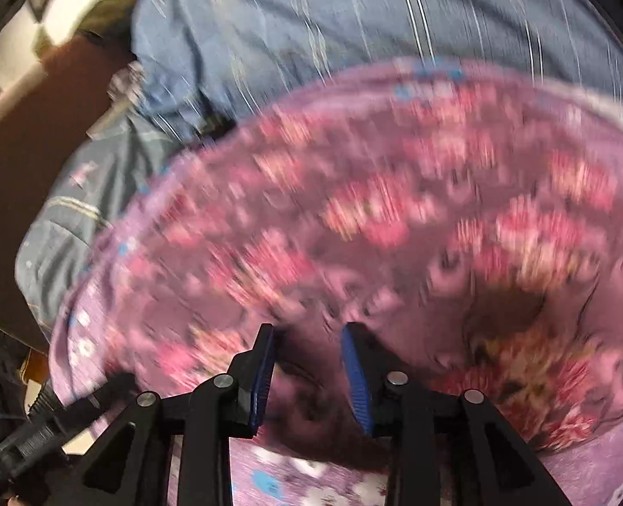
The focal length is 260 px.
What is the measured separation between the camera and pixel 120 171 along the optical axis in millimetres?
345

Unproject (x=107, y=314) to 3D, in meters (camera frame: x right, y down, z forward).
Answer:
(-0.212, 0.062, 0.205)

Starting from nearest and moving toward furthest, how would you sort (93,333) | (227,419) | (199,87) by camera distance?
1. (227,419)
2. (93,333)
3. (199,87)

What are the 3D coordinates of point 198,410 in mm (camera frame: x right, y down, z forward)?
(-32, 44, 59)

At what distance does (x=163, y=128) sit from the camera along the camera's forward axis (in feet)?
1.329

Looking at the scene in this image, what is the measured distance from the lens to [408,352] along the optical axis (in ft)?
0.334

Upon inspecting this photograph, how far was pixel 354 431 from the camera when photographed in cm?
9.0

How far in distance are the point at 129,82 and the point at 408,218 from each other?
0.776 metres

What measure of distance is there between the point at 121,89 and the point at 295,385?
2.635ft

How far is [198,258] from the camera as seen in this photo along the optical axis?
0.626ft

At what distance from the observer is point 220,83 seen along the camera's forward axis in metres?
0.356

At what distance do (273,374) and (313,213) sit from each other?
0.343 feet

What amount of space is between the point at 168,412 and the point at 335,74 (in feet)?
1.228

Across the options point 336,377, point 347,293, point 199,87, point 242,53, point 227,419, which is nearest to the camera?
point 227,419

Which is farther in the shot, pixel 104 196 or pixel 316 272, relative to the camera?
pixel 104 196

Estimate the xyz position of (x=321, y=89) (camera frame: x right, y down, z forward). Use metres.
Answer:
(0.014, -0.218, 0.298)

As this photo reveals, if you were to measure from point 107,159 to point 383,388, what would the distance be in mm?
536

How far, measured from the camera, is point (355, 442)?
0.285 ft

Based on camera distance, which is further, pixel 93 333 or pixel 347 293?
pixel 93 333

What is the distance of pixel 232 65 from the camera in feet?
1.087

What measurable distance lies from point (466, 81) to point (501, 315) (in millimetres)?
261

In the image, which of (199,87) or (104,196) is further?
(199,87)

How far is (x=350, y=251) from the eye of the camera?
0.145 metres
